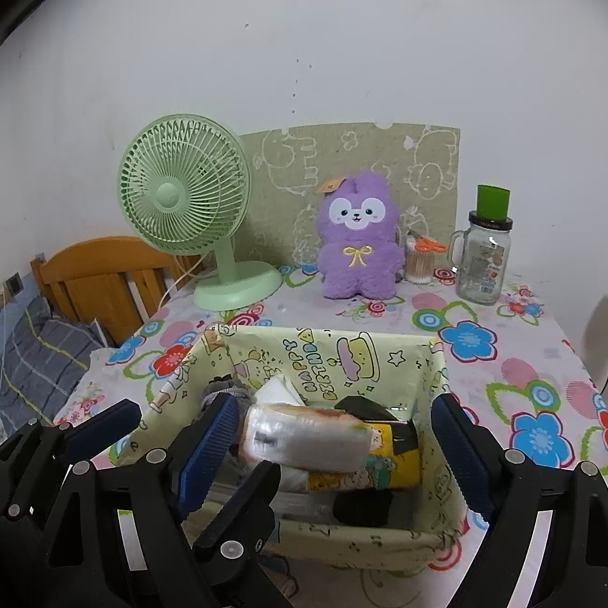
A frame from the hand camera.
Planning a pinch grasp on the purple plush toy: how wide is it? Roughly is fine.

Approximately 12 centimeters

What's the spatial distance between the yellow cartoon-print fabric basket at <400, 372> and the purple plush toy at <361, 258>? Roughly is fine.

Approximately 25 centimeters

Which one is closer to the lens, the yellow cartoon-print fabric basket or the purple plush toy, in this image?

The yellow cartoon-print fabric basket

